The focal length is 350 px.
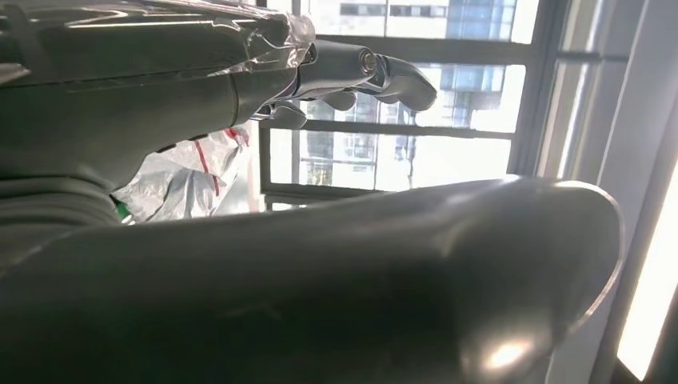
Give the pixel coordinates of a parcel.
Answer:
[181, 175]

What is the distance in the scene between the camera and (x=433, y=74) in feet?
8.040
